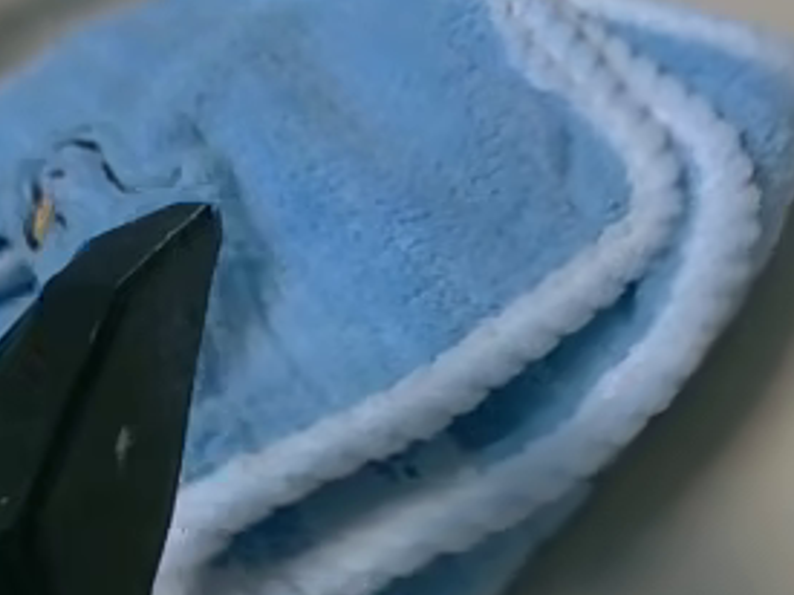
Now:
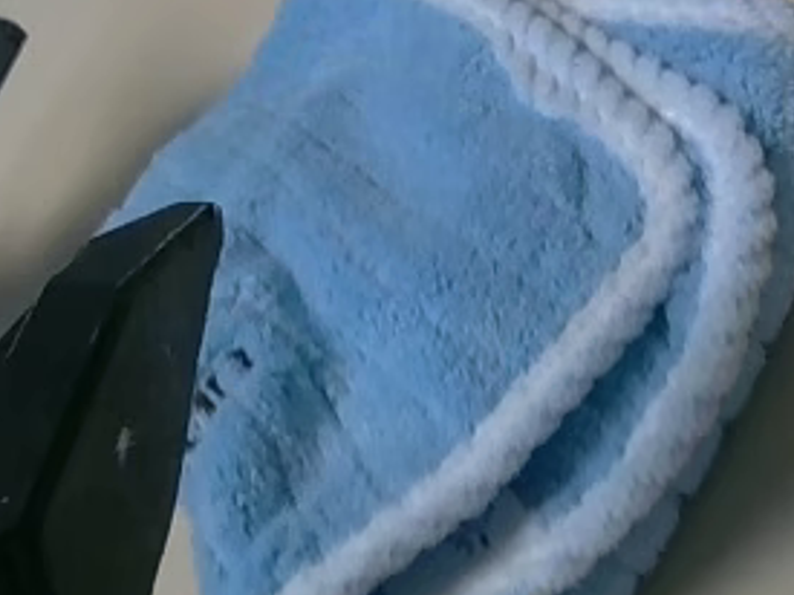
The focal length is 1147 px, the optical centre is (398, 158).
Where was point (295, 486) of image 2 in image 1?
[224, 378]
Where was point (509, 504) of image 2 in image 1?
[446, 442]
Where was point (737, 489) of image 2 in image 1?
[651, 474]
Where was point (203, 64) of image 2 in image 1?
out of view
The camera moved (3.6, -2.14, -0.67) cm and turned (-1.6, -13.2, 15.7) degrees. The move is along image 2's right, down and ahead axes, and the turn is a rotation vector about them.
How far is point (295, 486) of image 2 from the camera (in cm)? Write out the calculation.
Same point in image 1: (224, 378)
Lens distortion: small
Without the rotation = (224, 378) rotated by (1.6, 13.2, -15.7) degrees = (548, 347)
Shift in x = 548 - 295 = 253 px
Pixels from centre = 548 - 398 = 150 px
Depth = (focal length * move right - pixels from centre * move ahead) / shift = (1147 * 3.6 - 150 * (-0.67)) / 253 = (4129.2 - (-100.5)) / 253 = 4229.7 / 253 = 16.7 cm
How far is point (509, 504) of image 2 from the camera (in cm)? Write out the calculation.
Same point in image 1: (446, 442)
Lens distortion: small
Without the rotation = (446, 442) rotated by (1.6, 13.2, -15.7) degrees = (789, 359)
Shift in x = 789 - 509 = 280 px
Pixels from centre = 789 - 398 = 391 px
Depth = (focal length * move right - pixels from centre * move ahead) / shift = (1147 * 3.6 - 391 * (-0.67)) / 280 = (4129.2 - (-261.97)) / 280 = 4391.17 / 280 = 15.7 cm
